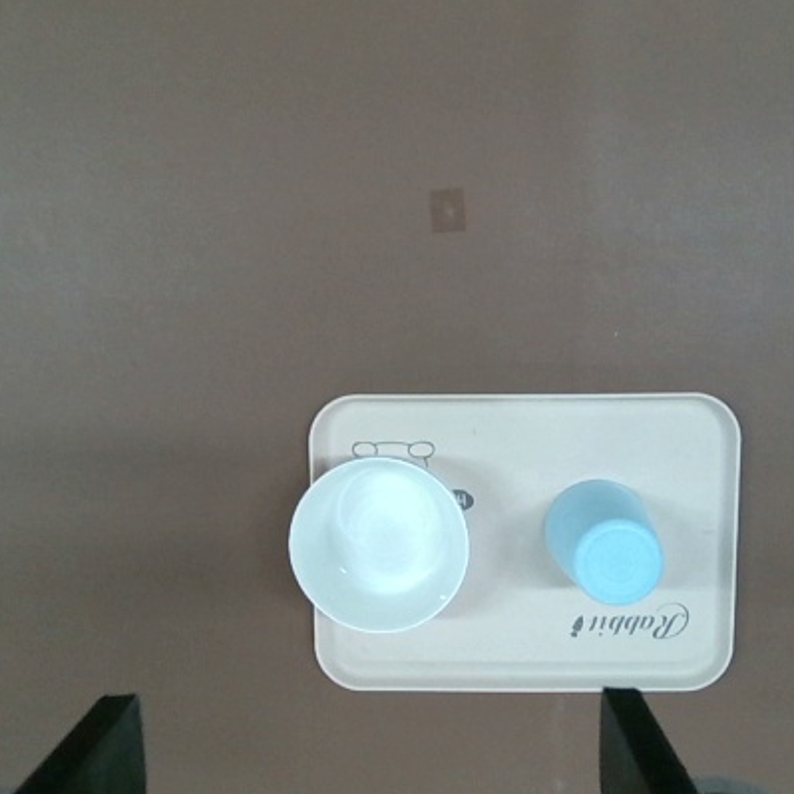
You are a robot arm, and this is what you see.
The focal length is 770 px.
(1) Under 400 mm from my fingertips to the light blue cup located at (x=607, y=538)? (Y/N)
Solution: Y
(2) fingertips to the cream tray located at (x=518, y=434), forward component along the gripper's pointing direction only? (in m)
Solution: Approx. 0.395 m
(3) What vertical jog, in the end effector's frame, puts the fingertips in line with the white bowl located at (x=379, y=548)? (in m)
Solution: Down: 0.068 m
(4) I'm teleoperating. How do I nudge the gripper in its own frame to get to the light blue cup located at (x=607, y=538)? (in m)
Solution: Right: 0.123 m / down: 0.042 m / forward: 0.308 m
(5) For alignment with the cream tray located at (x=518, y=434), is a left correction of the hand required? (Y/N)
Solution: N
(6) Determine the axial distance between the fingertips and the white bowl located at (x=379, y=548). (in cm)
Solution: Approx. 38.3 cm
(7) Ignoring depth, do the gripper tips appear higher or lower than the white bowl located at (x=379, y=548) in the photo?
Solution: Lower
